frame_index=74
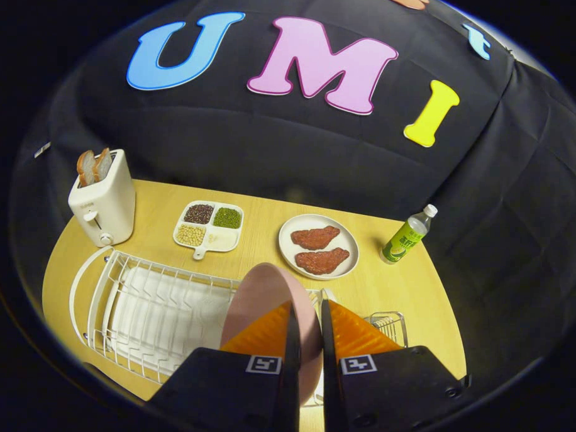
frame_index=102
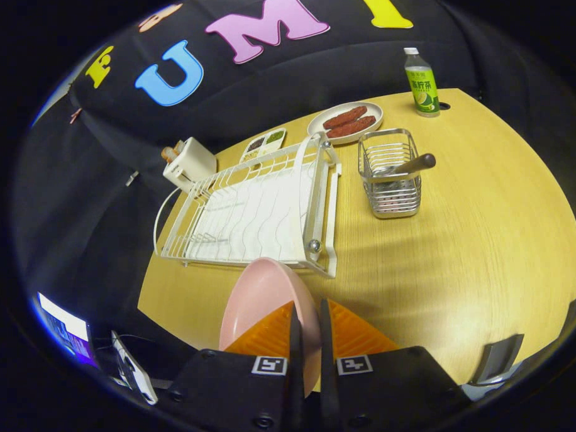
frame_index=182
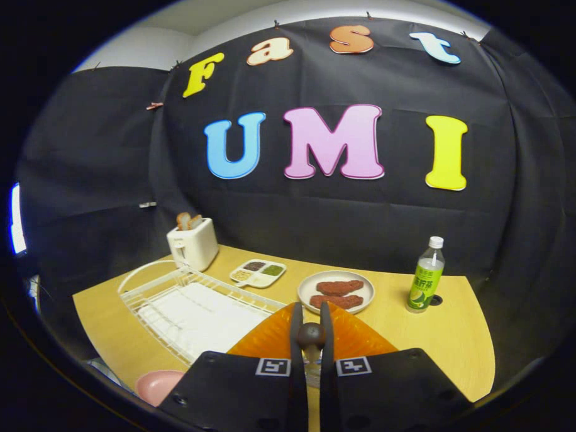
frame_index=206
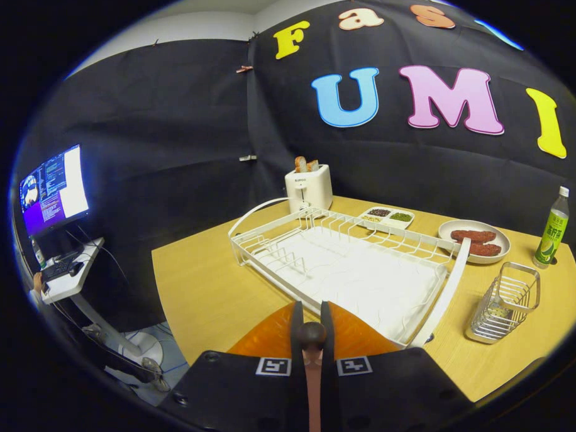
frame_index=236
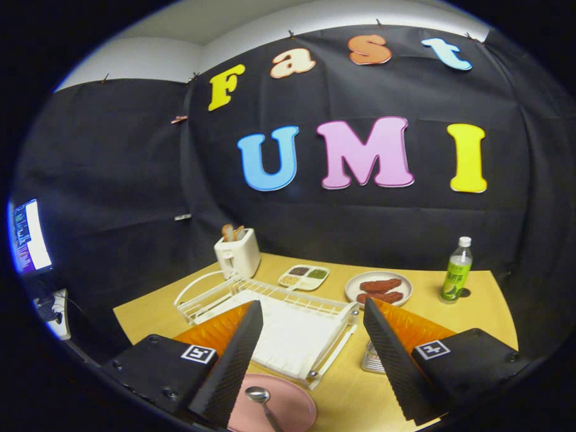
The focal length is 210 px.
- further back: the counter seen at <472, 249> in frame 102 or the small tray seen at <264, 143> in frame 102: the small tray
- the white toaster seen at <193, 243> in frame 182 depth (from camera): 61.8 cm
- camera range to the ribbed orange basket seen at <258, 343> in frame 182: 8.3 cm
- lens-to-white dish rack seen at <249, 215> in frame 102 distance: 42.5 cm
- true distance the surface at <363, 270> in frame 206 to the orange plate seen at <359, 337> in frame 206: 28.4 cm
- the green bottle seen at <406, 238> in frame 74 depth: 42.1 cm
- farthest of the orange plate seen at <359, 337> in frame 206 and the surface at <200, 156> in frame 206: the surface at <200, 156> in frame 206
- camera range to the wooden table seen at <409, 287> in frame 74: 43.2 cm
